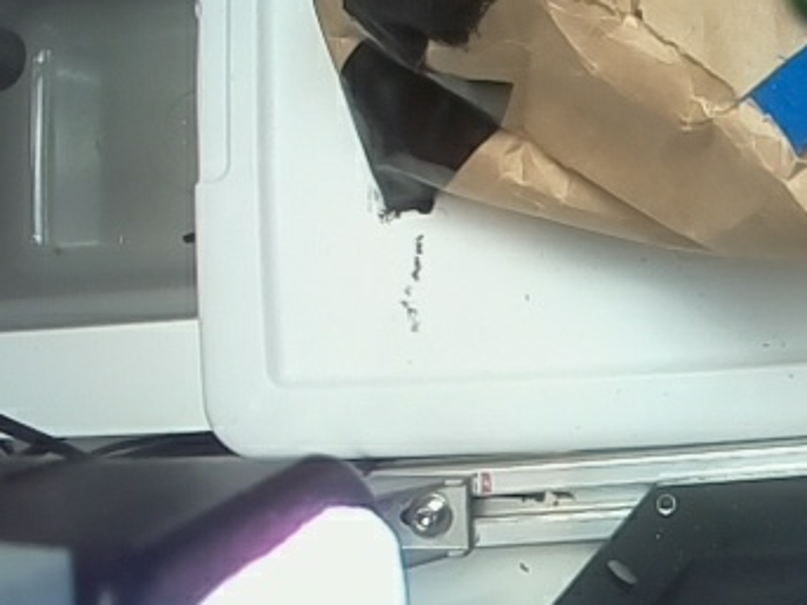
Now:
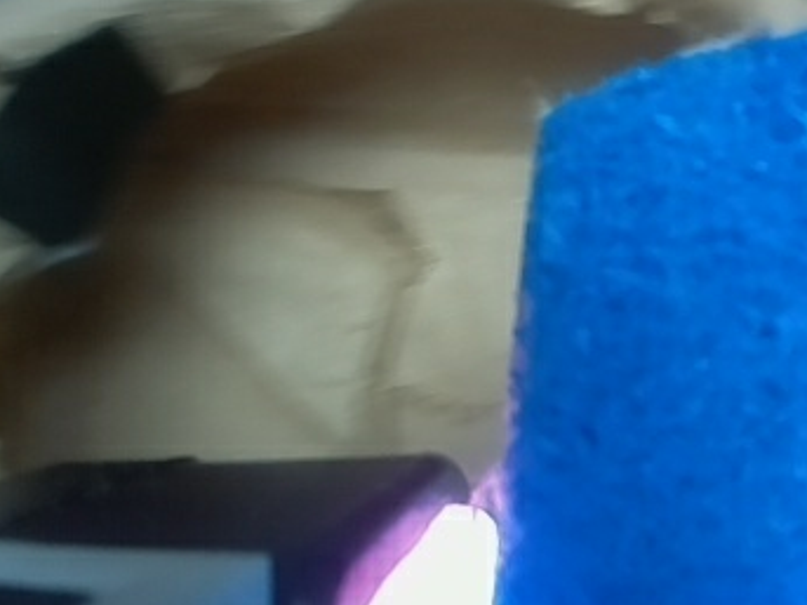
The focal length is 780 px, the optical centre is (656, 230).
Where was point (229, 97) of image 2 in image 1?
out of view
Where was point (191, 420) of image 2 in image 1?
out of view
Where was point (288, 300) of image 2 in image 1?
out of view
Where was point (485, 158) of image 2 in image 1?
out of view
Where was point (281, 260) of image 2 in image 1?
out of view
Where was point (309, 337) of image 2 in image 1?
out of view
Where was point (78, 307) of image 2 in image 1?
out of view
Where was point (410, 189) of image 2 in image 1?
out of view
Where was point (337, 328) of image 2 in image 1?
out of view
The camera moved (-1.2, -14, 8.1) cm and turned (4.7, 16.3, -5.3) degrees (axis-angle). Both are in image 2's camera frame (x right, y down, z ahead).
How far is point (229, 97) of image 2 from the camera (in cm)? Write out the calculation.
In image 1: out of view, so can't triangulate
Estimated depth ≈ 20.9 cm
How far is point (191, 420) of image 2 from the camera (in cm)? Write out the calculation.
In image 1: out of view, so can't triangulate
Estimated depth ≈ 19.9 cm
